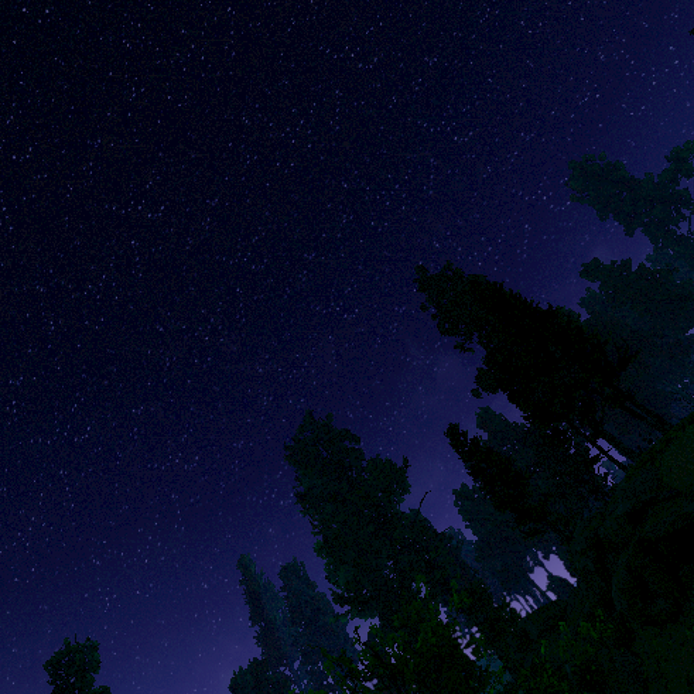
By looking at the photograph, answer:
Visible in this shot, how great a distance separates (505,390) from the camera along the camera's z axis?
42804 millimetres

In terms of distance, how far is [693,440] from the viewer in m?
21.7

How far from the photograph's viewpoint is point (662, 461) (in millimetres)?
23342

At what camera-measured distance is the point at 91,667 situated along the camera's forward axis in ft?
256

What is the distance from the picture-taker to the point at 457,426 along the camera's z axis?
150ft

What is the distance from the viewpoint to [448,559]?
67.3 metres

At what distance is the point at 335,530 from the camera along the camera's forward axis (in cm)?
7130

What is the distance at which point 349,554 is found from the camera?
3117 inches
